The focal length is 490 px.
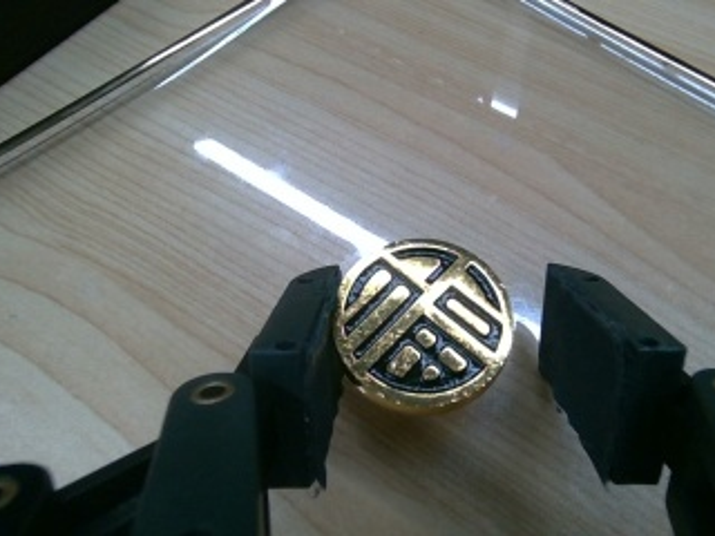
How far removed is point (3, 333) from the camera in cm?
12.5

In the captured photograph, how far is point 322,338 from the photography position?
0.079 meters

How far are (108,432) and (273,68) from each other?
11.7cm

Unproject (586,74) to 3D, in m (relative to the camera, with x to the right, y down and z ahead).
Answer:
(0.075, -0.063, 0.151)

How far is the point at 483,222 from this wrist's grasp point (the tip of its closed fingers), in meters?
0.030

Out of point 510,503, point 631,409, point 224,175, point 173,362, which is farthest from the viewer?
point 224,175

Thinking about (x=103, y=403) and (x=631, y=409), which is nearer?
(x=631, y=409)

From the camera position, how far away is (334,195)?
0.448 feet

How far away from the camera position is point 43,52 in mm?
171

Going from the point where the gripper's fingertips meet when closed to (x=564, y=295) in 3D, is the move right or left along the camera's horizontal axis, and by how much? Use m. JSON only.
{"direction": "right", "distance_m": 0.017}

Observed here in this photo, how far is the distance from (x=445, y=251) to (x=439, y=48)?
0.098 metres

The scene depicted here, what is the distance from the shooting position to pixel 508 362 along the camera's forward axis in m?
0.110

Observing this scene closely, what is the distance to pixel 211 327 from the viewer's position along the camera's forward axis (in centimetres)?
12.1

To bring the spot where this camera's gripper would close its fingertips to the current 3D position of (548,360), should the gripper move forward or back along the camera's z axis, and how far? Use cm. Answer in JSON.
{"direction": "back", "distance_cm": 2.1}

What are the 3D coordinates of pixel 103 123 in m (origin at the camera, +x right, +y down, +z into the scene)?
(-0.077, -0.044, 0.155)

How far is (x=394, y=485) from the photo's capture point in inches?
4.00

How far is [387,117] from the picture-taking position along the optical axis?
0.149 meters

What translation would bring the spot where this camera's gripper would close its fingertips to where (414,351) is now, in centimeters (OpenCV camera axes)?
(-0.9, 0.9, -2.3)

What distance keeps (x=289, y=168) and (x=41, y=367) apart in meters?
0.078

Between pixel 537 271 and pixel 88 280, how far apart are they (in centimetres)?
11.5

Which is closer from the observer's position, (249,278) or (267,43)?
(249,278)

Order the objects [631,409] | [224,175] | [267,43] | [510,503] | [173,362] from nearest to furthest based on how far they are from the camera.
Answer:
[631,409] < [510,503] < [173,362] < [224,175] < [267,43]

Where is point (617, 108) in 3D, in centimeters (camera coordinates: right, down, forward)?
(8.1, -5.0, 14.4)

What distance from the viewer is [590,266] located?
120 mm

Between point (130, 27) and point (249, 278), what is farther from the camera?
point (130, 27)

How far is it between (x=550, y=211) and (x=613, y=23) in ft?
0.277

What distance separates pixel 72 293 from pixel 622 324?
0.413ft
